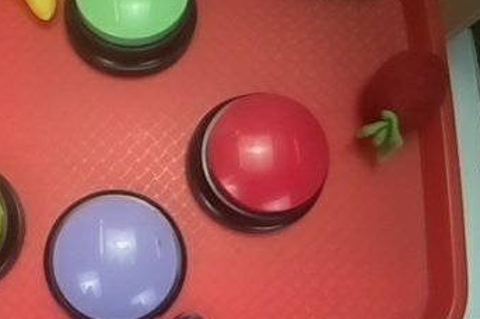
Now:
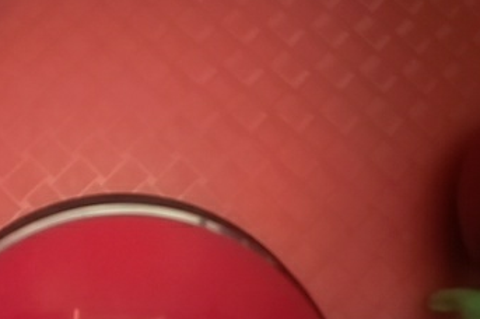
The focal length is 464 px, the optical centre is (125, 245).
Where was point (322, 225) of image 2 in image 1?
[318, 109]
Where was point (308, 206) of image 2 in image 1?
[313, 102]
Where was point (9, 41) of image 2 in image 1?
[209, 43]
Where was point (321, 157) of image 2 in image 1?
[318, 85]
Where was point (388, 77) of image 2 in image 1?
[344, 57]
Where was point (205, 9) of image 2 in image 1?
[277, 32]
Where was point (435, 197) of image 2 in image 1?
[361, 100]
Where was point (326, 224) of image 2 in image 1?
[320, 108]
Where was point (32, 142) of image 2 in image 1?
[219, 78]
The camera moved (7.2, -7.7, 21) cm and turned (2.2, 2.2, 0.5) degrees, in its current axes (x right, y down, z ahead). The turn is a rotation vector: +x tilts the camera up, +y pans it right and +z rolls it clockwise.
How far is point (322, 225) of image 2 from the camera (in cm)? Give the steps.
In image 1: (318, 109)
Lens distortion: small
With the camera's turn undone = (318, 109) rotated by (-2.2, -2.2, -0.5) degrees = (294, 128)
Shift in y = 128 - 225 = -97 px
Pixels from centre = 128 - 245 = -117 px
Depth = (focal length * move down - pixels from centre * move ahead) / shift = (464 * (-7.7) - (-117) * 21) / (-97) = (-3572.8 - (-2457)) / (-97) = -1115.8 / (-97) = 11.5 cm
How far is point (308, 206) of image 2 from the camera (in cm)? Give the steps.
In image 1: (313, 102)
Lens distortion: small
With the camera's turn undone = (313, 102) rotated by (-2.2, -2.2, -0.5) degrees = (290, 122)
Shift in y = 122 - 206 = -84 px
Pixels from centre = 122 - 245 = -123 px
Depth = (focal length * move down - pixels from centre * move ahead) / shift = (464 * (-7.7) - (-123) * 21) / (-84) = (-3572.8 - (-2583)) / (-84) = -989.8 / (-84) = 11.8 cm
